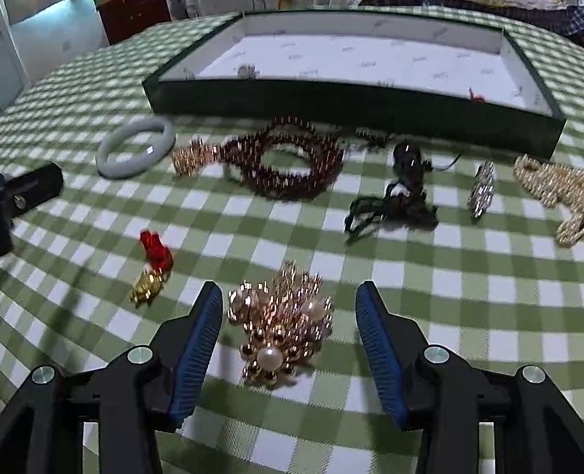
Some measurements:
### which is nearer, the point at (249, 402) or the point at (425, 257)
the point at (249, 402)

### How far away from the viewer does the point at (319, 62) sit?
302 millimetres

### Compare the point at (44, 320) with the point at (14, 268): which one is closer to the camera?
the point at (44, 320)

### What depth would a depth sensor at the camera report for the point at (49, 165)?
136 millimetres

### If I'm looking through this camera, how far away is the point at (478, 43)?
297 millimetres

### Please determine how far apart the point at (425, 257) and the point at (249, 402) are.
102 millimetres

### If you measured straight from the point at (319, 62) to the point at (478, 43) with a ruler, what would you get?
192 millimetres

